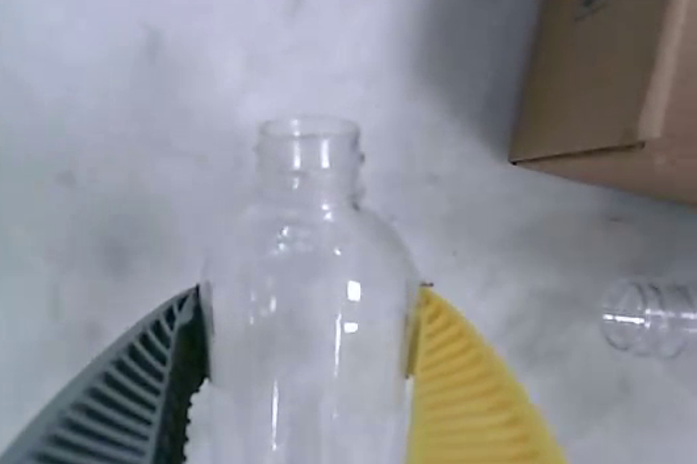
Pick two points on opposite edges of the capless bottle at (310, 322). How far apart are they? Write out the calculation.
Real size: about 4.3 cm
Edges: (215, 322), (408, 322)
Size in pixels = 408 - 215 = 193 px
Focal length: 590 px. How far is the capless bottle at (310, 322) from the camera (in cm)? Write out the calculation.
Distance = focal length * real size / size in pixels = 590 * 4.3 / 193 = 13.1 cm
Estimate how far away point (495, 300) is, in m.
0.160
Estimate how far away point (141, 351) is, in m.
0.106
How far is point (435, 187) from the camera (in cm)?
15.9
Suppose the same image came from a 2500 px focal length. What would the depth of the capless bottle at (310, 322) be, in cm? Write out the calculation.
Distance = focal length * real size / size in pixels = 2500 * 4.3 / 193 = 55.7 cm
